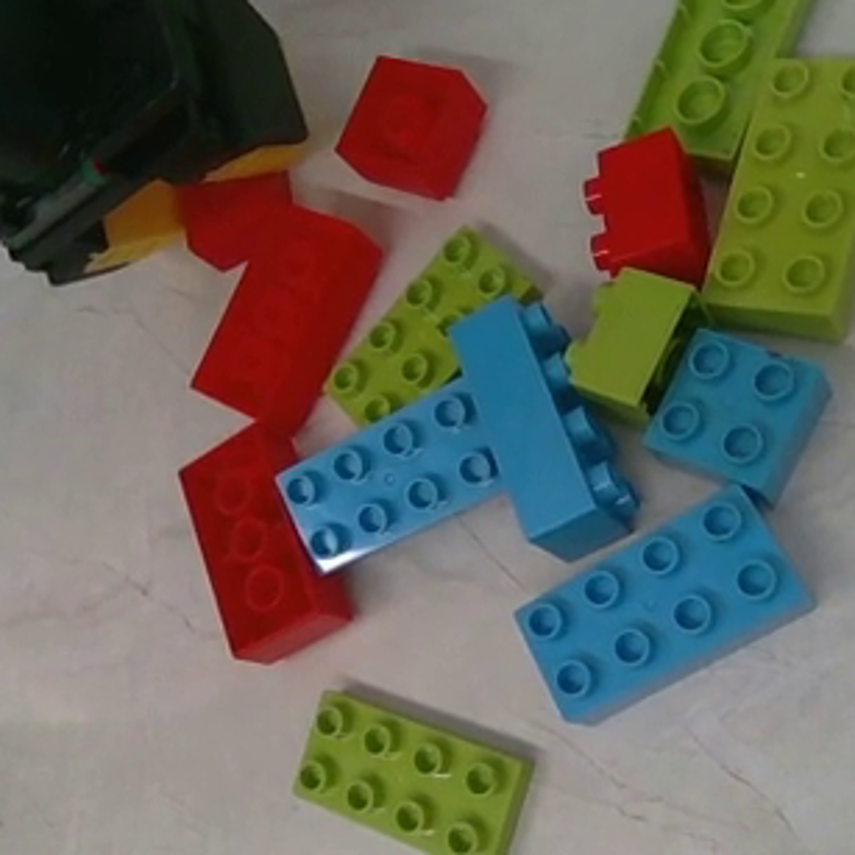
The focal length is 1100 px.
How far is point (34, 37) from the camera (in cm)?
26.3
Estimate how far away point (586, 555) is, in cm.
29.0
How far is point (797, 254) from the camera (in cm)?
25.4
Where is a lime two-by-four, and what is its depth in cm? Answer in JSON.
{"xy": [416, 781], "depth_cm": 29.4}
